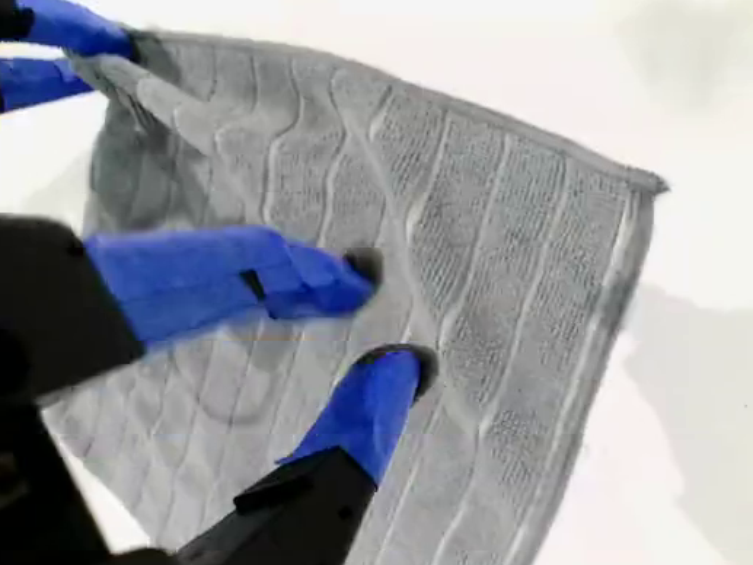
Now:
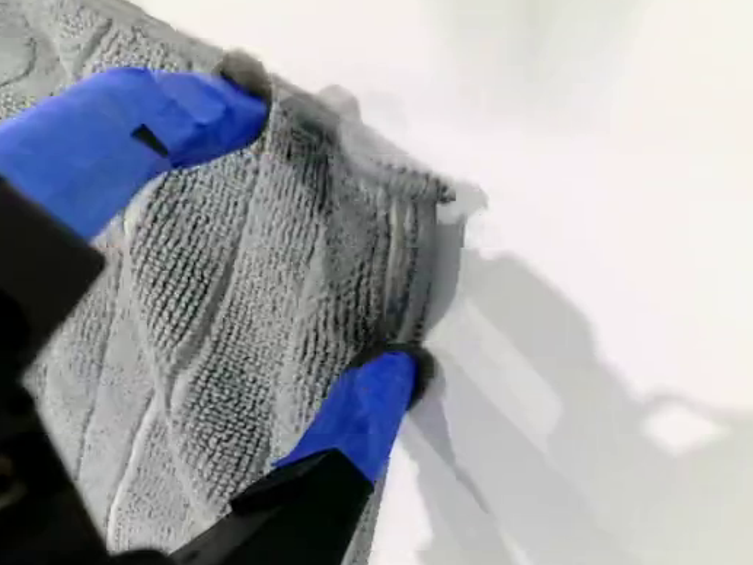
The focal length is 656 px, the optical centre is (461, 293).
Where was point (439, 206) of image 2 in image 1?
[655, 195]
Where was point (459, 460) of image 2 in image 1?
[673, 362]
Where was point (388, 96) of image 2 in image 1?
[617, 130]
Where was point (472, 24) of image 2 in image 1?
[679, 83]
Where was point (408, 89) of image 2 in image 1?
[632, 125]
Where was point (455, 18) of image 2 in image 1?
[666, 80]
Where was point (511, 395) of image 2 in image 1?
[712, 313]
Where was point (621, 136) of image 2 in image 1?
out of view
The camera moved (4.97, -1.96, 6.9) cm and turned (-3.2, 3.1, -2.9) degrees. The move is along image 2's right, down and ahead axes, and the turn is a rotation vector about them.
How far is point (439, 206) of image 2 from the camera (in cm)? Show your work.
In image 1: (655, 195)
Lens distortion: small
Corrected for the turn = (655, 195) rotated by (3.2, -3.1, 2.9) degrees = (624, 168)
Disparity in x = 624 - 439 = 185 px
Pixels from centre = 624 - 461 = 163 px
Depth = (focal length · move right - pixels from centre · move ahead) / disparity = (656 · 4.97 - 163 · 6.9) / 185 = (3260.32 - 1124.7) / 185 = 2135.62 / 185 = 11.5 cm
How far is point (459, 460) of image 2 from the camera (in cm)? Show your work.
In image 1: (673, 362)
Lens distortion: small
Corrected for the turn = (673, 362) rotated by (3.2, -3.1, 2.9) degrees = (631, 334)
Disparity in x = 631 - 459 = 172 px
Pixels from centre = 631 - 461 = 170 px
Depth = (focal length · move right - pixels from centre · move ahead) / disparity = (656 · 4.97 - 170 · 6.9) / 172 = (3260.32 - 1173) / 172 = 2087.32 / 172 = 12.1 cm
